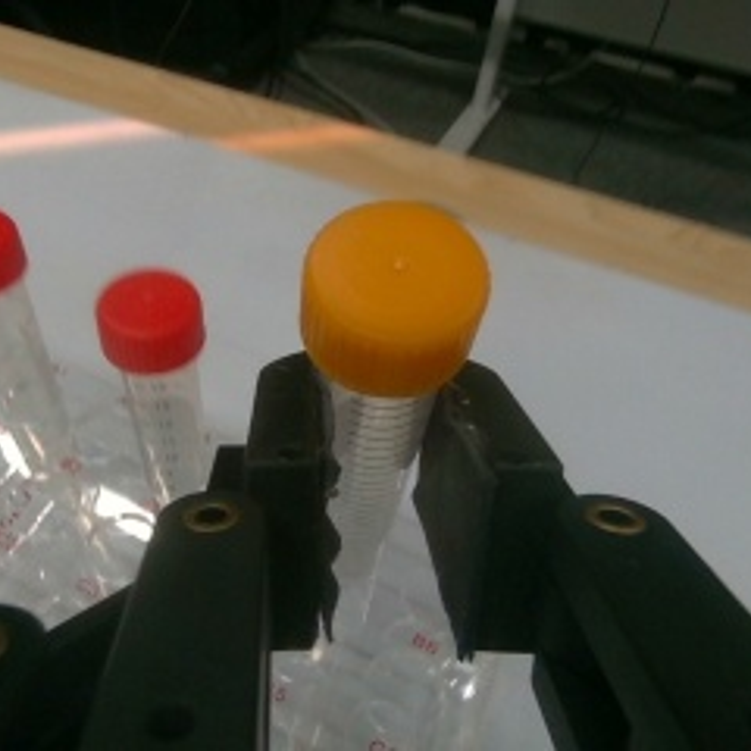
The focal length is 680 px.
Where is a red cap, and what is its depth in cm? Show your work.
Position in the image: (148, 305)
Edges: (98, 328), (200, 315)
Size in the image = √((200 - 98)² + (328 - 315)²) = 103 px
Real size ≈ 2.0 cm
Distance = focal length × real size / size in the image = 680 × 2.0 / 103 = 13.2 cm
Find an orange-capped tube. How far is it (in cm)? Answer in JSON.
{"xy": [395, 273], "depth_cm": 6.1}
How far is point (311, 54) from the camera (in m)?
1.847
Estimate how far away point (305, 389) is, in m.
0.090
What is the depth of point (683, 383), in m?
0.298
